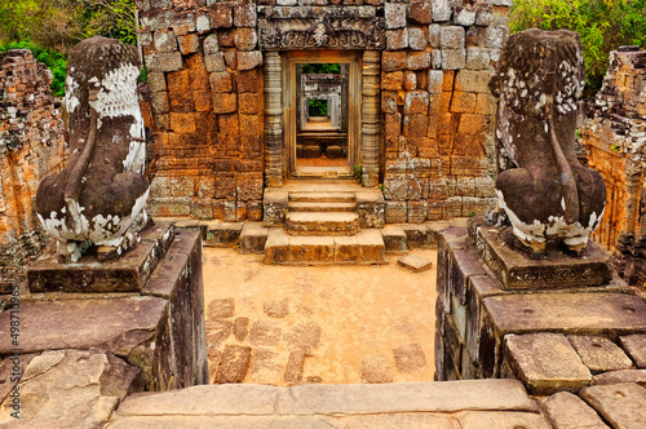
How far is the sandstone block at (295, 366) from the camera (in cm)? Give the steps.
Edge pixels: (298, 349), (291, 382)
True size ≈ 34.1 cm
Size in pixels = √((298 - 291)² + (382 - 349)²) = 34 px
Focal length ≈ 570 px
Depth = focal length × true size / size in pixels = 570 × 34.1 / 34 = 571.7 cm
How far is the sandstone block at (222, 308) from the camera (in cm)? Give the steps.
Edge pixels: (206, 309), (234, 309)
True size ≈ 34.8 cm
Size in pixels = 234 - 206 = 28 px
Depth = focal length × true size / size in pixels = 570 × 34.8 / 28 = 708.4 cm
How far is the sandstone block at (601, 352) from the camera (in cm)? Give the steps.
Edge pixels: (568, 336), (633, 367)
True size ≈ 38.1 cm
Size in pixels = √((633 - 568)² + (367 - 336)²) = 72 px
Depth = focal length × true size / size in pixels = 570 × 38.1 / 72 = 301.6 cm
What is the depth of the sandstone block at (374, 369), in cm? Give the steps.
Edge pixels: (360, 375), (392, 375)
True size ≈ 31.5 cm
Size in pixels = 392 - 360 = 32 px
Depth = focal length × true size / size in pixels = 570 × 31.5 / 32 = 561.1 cm
